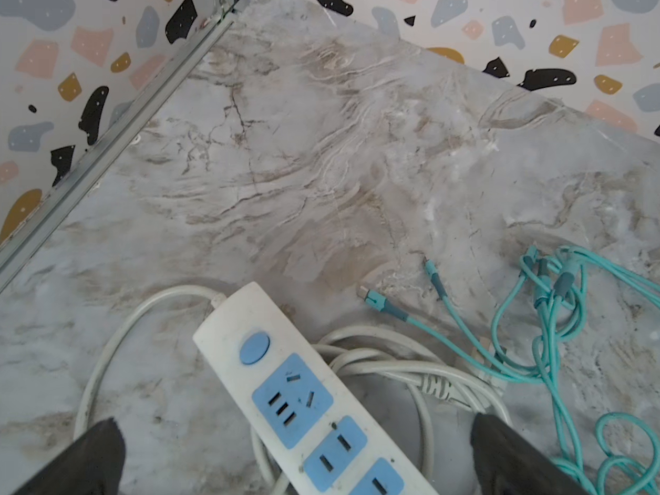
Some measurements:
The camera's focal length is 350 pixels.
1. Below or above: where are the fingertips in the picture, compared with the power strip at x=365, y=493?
above
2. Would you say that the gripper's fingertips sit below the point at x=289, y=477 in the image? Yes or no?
no
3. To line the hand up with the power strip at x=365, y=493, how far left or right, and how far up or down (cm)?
3.2 right, then 9.1 down
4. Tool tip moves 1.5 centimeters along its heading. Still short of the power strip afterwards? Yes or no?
yes
